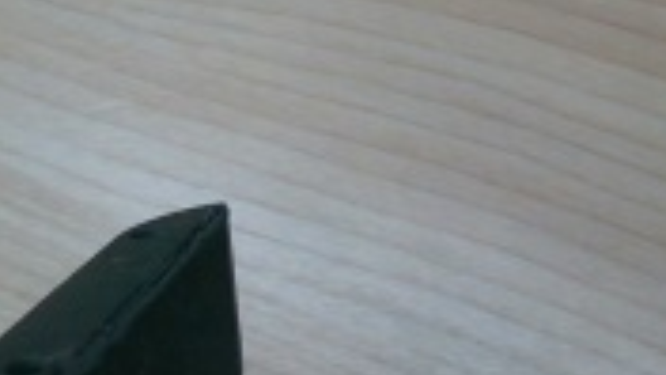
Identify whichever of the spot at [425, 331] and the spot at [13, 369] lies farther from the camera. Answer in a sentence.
Depth comparison of the spot at [425, 331] and the spot at [13, 369]: the farther is the spot at [425, 331].
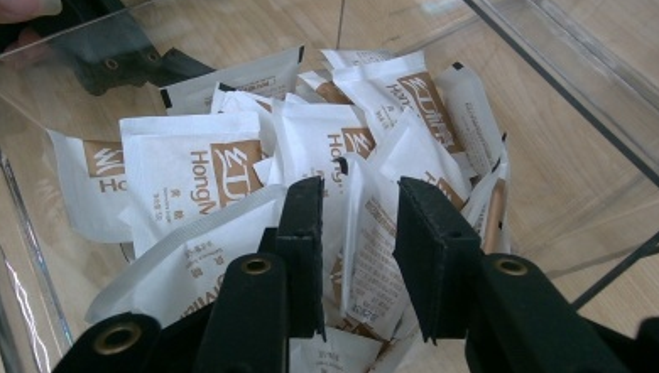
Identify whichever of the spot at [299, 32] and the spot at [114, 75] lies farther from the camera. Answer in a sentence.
Depth comparison of the spot at [299, 32] and the spot at [114, 75]: the farther is the spot at [299, 32].
